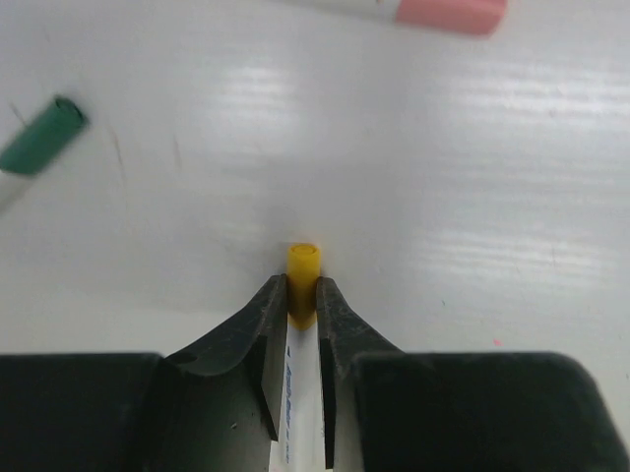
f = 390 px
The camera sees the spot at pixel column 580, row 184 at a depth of 13 cm.
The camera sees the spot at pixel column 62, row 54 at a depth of 12 cm.
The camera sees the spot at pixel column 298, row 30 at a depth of 12 cm.
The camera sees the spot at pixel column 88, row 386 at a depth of 3 cm.
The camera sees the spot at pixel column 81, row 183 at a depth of 14 cm.
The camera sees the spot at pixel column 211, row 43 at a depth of 12 cm.
